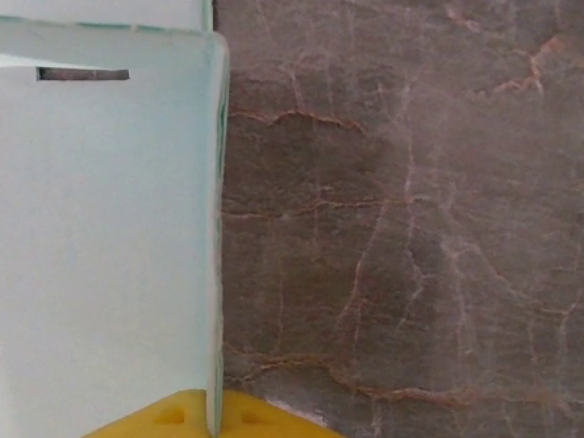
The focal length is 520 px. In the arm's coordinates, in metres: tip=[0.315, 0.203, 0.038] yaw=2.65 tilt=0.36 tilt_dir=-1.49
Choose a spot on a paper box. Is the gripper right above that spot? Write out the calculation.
Paper box: pixel (4, 241)
Spot straight below the gripper: (238, 370)
Offset right in the picture ≈ -0.052 m
Offset up in the picture ≈ 0.028 m
Picture right, in the arm's axes = (cos(yaw), sin(yaw)) = (cos(2.65), sin(2.65)) = (-0.882, 0.472)
Picture up, in the arm's axes = (-sin(yaw), cos(yaw)) = (-0.472, -0.882)
Move = offset right × picture right + offset up × picture up = -0.052 × (-0.882, 0.472) + 0.028 × (-0.472, -0.882) = (0.033, -0.049) m
Goal = tip + move = (0.315, 0.203) + (0.033, -0.049) = (0.348, 0.154) m
Length of the move = √(0.033² + (-0.049)²) = 0.059 m
Lined up (within 0.02 m)? 0.059 ≥ 0.02, so no
